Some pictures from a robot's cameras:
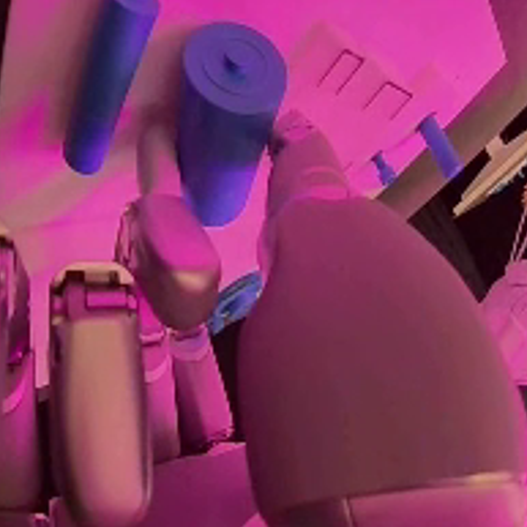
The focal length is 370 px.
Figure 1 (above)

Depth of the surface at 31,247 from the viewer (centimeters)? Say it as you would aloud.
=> Fourteen centimetres
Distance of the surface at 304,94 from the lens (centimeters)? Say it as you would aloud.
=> Fifteen centimetres
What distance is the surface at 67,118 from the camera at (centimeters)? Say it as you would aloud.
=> Ten centimetres
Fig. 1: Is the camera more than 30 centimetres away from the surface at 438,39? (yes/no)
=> No
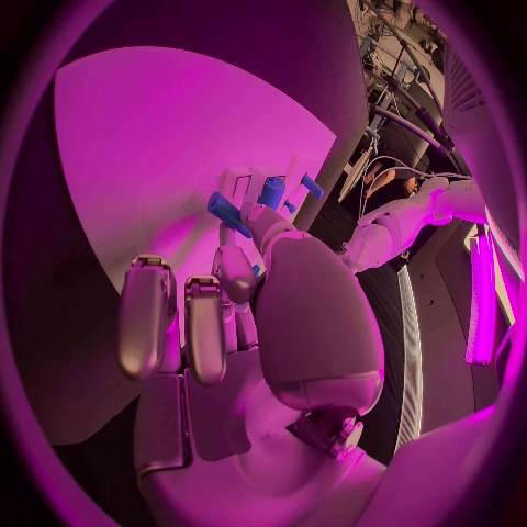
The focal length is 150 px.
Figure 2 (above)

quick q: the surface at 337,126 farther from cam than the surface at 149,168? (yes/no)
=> Yes
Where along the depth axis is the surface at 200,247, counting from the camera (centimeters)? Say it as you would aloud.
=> Sixteen centimetres
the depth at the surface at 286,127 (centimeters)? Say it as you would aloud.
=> Fourteen centimetres
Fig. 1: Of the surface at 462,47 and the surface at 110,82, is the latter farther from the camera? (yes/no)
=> No
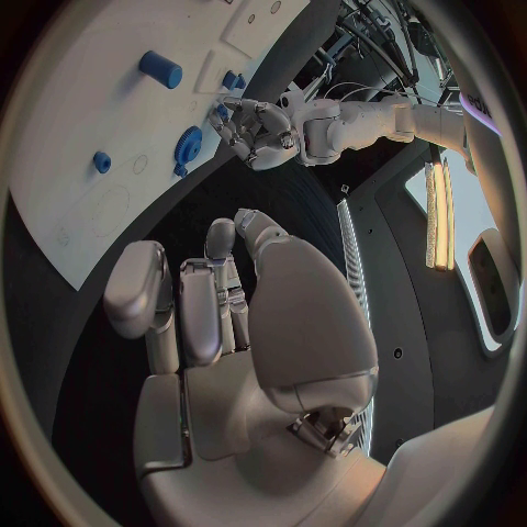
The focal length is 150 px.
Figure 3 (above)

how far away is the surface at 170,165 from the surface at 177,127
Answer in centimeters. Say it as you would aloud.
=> Six centimetres
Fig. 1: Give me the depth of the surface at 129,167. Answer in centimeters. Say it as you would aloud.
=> Fourteen centimetres
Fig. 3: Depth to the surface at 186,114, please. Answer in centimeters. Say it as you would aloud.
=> Sixteen centimetres
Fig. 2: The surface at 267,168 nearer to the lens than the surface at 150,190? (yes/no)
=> No
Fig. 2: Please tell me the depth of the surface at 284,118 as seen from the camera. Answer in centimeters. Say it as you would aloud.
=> Thirteen centimetres
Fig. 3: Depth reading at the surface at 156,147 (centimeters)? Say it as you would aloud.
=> Fifteen centimetres
